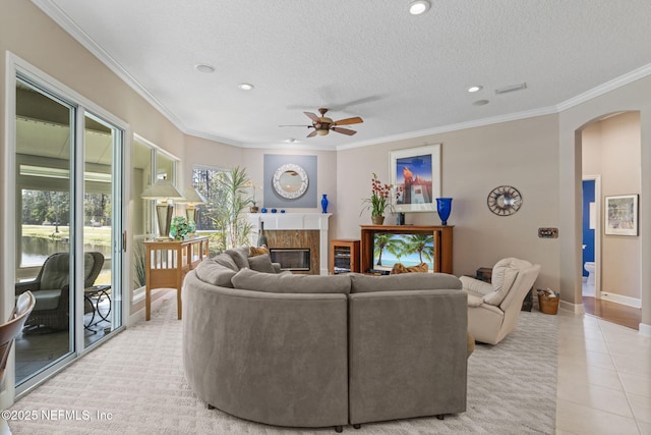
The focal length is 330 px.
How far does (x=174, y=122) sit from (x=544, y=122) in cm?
575

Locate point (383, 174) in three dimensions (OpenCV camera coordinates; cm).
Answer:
(117, -86, 663)

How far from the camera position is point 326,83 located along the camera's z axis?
3.93 metres

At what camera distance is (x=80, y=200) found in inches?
118

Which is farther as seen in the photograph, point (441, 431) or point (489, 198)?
point (489, 198)

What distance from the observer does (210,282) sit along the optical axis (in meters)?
2.32

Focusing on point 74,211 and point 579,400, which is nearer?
point 579,400

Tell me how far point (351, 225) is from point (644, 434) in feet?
17.6

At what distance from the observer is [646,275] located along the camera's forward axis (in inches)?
144

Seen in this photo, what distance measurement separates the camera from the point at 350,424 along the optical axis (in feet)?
6.63

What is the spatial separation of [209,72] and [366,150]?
12.7 feet

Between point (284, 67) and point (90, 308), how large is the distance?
3159 millimetres

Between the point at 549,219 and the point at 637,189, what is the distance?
145 cm

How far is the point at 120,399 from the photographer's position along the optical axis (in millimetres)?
2334

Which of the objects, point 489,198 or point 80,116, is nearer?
point 80,116

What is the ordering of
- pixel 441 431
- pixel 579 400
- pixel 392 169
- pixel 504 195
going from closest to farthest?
pixel 441 431 → pixel 579 400 → pixel 504 195 → pixel 392 169

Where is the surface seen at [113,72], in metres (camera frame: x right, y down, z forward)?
(-2.25, -1.53, 3.51)

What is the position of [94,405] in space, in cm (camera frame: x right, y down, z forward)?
(-158, 129, 226)

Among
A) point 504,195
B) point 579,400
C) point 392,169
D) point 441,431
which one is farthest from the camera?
point 392,169

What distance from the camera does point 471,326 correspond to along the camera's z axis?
3.21 metres

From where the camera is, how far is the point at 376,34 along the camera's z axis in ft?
9.51

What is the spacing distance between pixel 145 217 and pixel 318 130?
8.96ft

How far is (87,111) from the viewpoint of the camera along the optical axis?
3.12 m
